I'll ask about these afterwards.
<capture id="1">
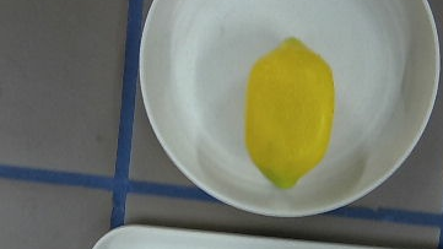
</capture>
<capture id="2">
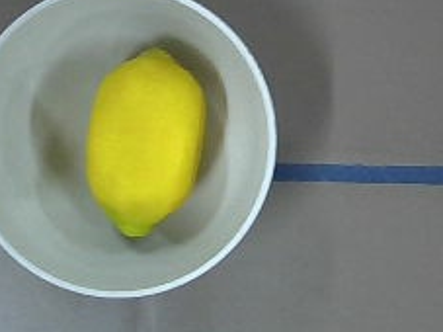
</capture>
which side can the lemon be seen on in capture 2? left
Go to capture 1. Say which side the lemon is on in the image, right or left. right
